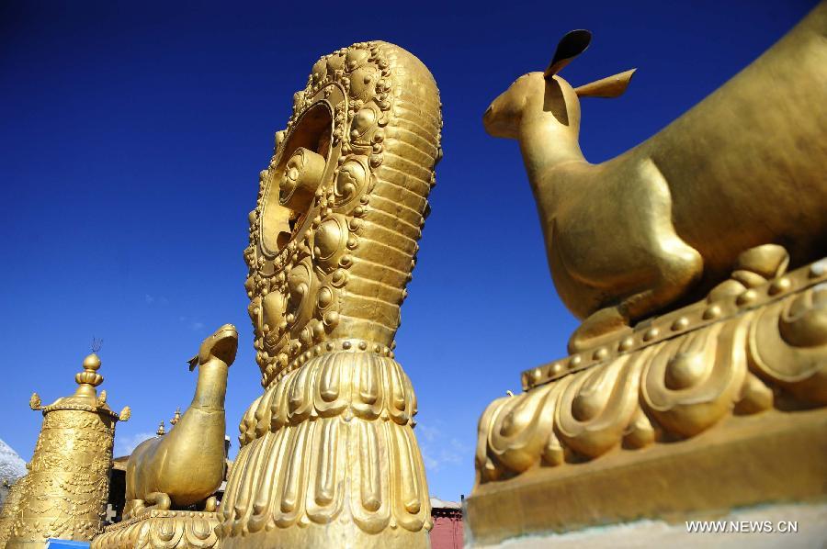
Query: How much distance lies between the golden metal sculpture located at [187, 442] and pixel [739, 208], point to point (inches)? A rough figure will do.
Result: The distance is about 144 in.
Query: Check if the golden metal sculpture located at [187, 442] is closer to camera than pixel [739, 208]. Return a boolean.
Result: false
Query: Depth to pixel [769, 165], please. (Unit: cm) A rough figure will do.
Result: Somewhere near 141 cm.
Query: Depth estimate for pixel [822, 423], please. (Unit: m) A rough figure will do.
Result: 1.17 m from the camera.
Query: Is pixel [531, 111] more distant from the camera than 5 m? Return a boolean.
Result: false
